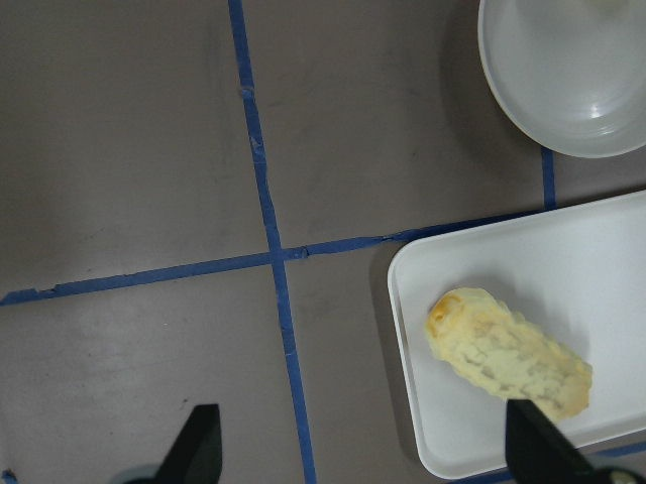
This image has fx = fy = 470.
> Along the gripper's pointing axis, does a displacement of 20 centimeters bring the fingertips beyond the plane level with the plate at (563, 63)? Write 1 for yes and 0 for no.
0
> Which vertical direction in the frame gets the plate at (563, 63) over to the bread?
Down
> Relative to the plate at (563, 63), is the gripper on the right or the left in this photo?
Left
